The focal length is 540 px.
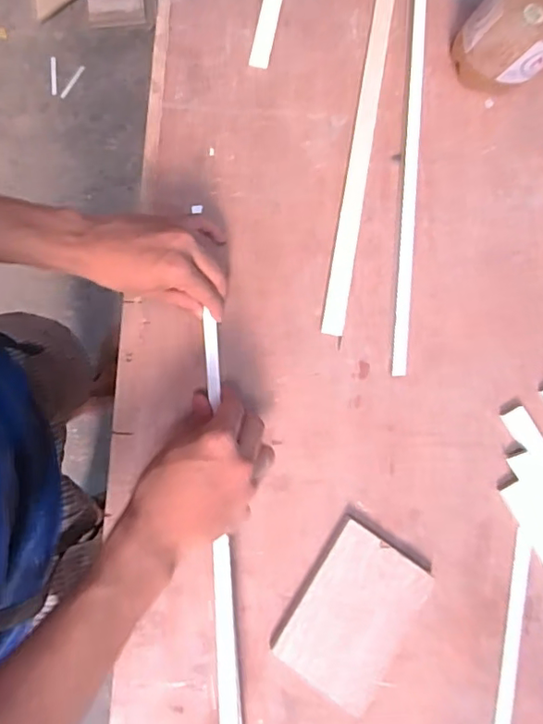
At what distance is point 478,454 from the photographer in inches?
21.68

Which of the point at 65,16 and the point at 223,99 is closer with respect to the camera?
the point at 223,99

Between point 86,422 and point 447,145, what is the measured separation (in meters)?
1.140

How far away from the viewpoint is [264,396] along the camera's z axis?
529mm

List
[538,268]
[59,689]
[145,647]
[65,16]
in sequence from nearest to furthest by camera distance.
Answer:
[59,689] < [145,647] < [538,268] < [65,16]

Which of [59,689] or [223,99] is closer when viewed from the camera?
[59,689]

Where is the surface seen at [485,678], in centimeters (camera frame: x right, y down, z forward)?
(17.9, 26.2, 55.1)

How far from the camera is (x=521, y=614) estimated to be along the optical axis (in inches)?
21.68

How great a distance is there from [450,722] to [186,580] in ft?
0.828

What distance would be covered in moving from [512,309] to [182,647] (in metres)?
0.436

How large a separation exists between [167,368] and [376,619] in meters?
0.279

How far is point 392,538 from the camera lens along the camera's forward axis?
535mm

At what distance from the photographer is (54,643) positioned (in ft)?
1.162

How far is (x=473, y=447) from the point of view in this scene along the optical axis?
0.550 m

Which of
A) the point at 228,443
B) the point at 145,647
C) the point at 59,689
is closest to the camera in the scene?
the point at 59,689

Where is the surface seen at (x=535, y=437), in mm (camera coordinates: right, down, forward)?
(238, 61, 547)

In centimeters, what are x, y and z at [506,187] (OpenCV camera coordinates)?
(23.9, -18.5, 55.7)

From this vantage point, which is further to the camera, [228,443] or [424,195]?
[424,195]

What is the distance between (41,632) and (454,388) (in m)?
0.395

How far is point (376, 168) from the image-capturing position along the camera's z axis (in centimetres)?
53.3

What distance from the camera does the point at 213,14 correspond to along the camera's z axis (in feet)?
1.704

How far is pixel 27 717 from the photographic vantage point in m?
0.332

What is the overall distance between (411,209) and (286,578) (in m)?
0.363
